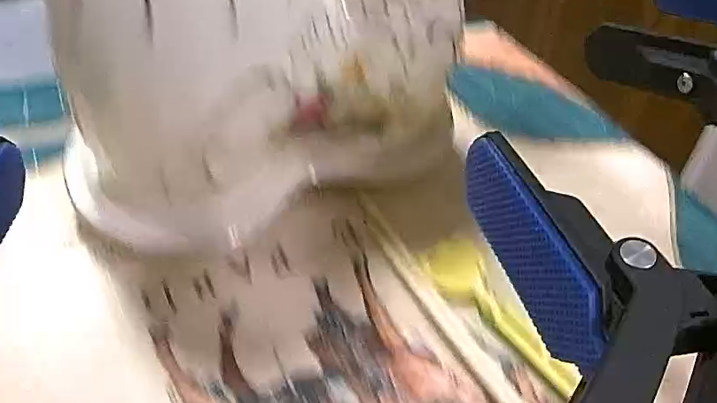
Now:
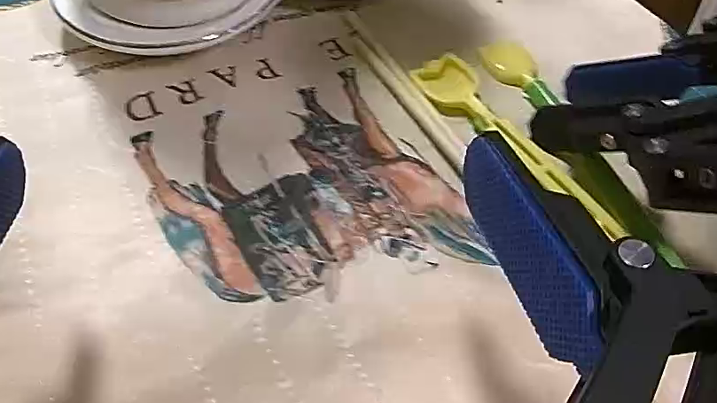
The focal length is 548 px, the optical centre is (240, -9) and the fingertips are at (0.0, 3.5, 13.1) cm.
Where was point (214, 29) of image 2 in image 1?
[230, 232]
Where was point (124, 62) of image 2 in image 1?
[142, 258]
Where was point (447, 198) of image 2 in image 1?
[451, 389]
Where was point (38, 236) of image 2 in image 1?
out of view
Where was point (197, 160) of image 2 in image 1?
[214, 357]
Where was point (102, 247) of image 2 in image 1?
out of view
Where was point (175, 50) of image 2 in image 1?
[192, 254]
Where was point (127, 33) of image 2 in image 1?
[145, 235]
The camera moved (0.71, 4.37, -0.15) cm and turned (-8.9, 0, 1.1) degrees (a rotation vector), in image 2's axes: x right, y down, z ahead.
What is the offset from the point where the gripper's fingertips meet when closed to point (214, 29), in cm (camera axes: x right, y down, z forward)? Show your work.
In image 1: (230, 232)
Lens distortion: too large to triangulate
Estimated depth ~ 20.5 cm
Right of the camera = (x - centre x) * depth / focal length = (214 - 240) * 20.5 / 548 = -1.0 cm
Down from the camera = (y - centre y) * depth / focal length = (29 - (-9)) * 20.5 / 548 = 1.4 cm
Offset = (right, down, depth) - fingertips = (-1.0, 1.4, 20.5) - (0.0, 3.5, 13.1) = (-1.0, -2.1, 7.4) cm
Is that point where the fingertips would close? no
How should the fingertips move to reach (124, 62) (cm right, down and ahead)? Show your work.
In image 1: (142, 258)
Lens distortion: too large to triangulate
Estimated depth ~ 21.8 cm
Right of the camera = (x - centre x) * depth / focal length = (124 - 240) * 21.8 / 548 = -4.6 cm
Down from the camera = (y - centre y) * depth / focal length = (62 - (-9)) * 21.8 / 548 = 2.8 cm
Offset = (right, down, depth) - fingertips = (-4.6, 2.8, 21.8) - (0.0, 3.5, 13.1) = (-4.6, -0.7, 8.7) cm
Is that point where the fingertips would close? no
